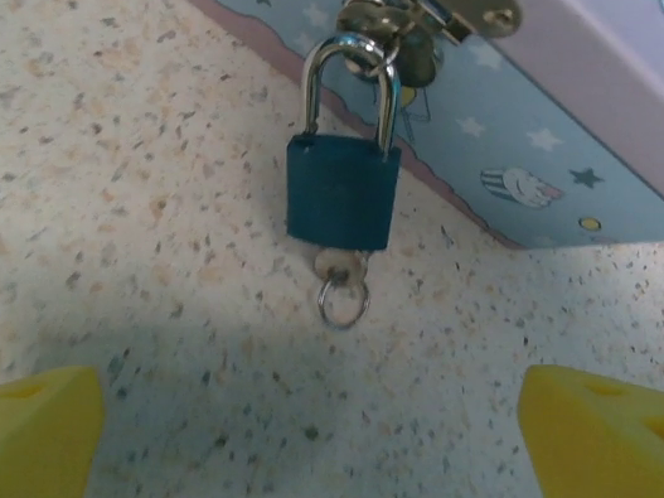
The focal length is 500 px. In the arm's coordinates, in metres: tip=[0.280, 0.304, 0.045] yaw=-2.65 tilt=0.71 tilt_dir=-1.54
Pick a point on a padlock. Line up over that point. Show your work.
Padlock: pixel (342, 177)
Going straight down, the gripper lands at: (264, 368)
Offset right in the picture ≈ 0.009 m
Offset up in the picture ≈ 0.043 m
Picture right, in the arm's axes = (cos(yaw), sin(yaw)) = (cos(-2.65), sin(-2.65)) = (-0.882, -0.472)
Picture up, in the arm's axes = (-sin(yaw), cos(yaw)) = (0.472, -0.882)
Move = offset right · picture right + offset up · picture up = 0.009 · (-0.882, -0.472) + 0.043 · (0.472, -0.882) = (0.012, -0.042) m
Target = tip + move = (0.280, 0.304) + (0.012, -0.042) = (0.292, 0.262) m
Distance to move = √(0.012² + (-0.042)²) = 0.044 m
Lined up before moving (within 0.02 m)? 0.044 ≥ 0.02, so no
